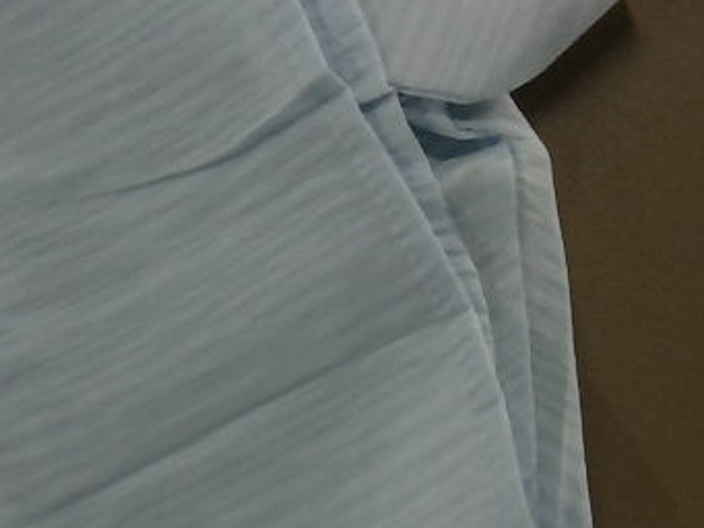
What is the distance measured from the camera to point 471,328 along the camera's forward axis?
0.210 meters

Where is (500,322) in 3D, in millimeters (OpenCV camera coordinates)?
(33, 13, 210)

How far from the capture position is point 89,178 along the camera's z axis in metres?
0.224

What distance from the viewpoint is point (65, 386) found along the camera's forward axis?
8.73 inches

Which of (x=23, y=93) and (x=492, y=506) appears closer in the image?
(x=492, y=506)

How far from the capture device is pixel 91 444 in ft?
0.722

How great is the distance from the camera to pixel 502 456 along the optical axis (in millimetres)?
207

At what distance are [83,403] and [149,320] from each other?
2.4cm

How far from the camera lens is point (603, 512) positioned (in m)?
0.206

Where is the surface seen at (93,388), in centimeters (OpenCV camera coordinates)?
(-5.9, 2.9, 22.1)

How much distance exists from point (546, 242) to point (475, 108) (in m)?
0.034

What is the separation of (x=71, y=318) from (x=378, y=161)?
0.080 metres

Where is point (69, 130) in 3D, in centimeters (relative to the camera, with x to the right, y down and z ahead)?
(-6.6, -3.1, 22.6)

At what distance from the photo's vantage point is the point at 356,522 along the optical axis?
8.33 inches

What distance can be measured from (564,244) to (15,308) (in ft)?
0.417

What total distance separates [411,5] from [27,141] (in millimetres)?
95

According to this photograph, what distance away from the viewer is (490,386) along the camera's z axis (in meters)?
0.209

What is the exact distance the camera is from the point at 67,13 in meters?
0.227

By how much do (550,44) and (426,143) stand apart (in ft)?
0.113
